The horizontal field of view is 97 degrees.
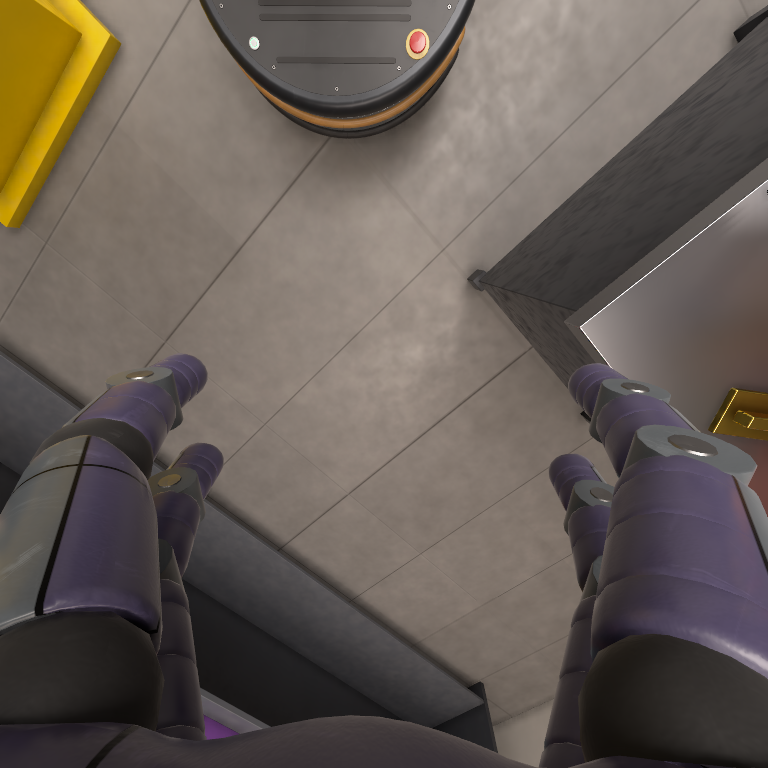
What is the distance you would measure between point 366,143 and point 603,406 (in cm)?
109.7

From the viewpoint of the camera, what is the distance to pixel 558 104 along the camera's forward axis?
91.0 centimetres

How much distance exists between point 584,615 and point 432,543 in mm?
1547

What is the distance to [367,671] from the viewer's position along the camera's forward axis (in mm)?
1673

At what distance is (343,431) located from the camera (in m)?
1.293

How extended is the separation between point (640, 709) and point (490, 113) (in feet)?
3.972

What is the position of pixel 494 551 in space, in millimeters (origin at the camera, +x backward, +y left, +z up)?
(-1491, -493, -747)

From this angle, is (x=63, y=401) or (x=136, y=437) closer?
(x=136, y=437)

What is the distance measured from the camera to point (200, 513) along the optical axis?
13.7 cm

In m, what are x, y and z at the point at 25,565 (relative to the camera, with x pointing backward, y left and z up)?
(-0.043, 0.046, -0.023)

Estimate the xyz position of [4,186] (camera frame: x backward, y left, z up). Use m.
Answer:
(-0.984, 1.117, 0.581)

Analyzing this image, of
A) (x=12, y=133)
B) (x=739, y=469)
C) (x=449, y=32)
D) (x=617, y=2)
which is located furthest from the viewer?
(x=12, y=133)

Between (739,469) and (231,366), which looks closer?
(739,469)

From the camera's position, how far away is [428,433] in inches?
50.63

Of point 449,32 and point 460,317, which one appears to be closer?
point 449,32

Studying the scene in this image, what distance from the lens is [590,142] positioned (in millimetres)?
939

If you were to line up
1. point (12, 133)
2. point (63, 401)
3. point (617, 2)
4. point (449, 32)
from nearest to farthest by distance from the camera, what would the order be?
point (449, 32) < point (617, 2) < point (12, 133) < point (63, 401)

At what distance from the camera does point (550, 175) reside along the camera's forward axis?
0.970 m

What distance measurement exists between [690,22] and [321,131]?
3.183ft

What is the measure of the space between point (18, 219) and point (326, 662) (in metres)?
2.162

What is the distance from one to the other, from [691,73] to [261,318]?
4.556 feet

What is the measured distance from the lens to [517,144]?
945mm

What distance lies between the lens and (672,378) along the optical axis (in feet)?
1.213
